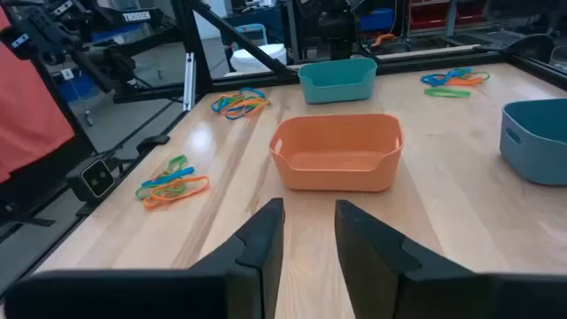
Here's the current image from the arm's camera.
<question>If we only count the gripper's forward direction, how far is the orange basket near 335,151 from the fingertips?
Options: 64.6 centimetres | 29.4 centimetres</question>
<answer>29.4 centimetres</answer>
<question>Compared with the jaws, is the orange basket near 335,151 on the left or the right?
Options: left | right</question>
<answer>right</answer>
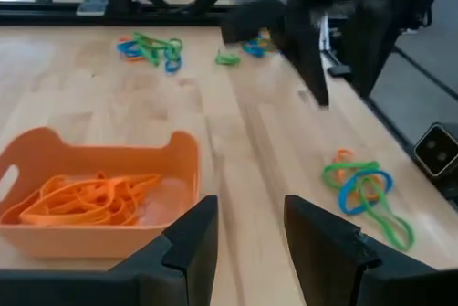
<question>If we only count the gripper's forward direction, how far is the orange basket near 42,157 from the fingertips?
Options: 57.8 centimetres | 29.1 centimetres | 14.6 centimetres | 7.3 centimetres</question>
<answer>14.6 centimetres</answer>
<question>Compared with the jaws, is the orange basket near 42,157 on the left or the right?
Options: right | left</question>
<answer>left</answer>
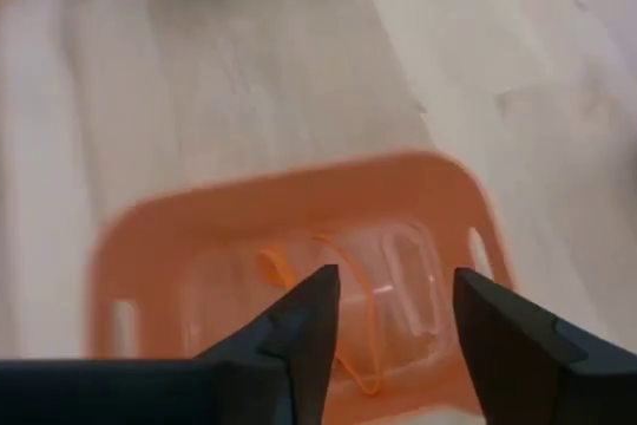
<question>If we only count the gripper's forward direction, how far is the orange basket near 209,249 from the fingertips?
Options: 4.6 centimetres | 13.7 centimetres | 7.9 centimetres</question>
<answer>7.9 centimetres</answer>
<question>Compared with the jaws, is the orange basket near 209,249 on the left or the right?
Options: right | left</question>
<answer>left</answer>
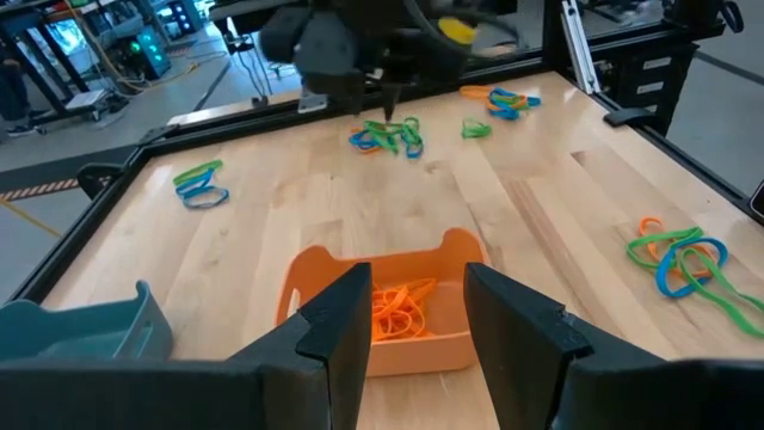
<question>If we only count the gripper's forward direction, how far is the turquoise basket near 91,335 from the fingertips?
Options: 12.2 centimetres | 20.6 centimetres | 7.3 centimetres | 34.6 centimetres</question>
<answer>20.6 centimetres</answer>
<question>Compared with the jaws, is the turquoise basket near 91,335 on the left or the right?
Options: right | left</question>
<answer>left</answer>
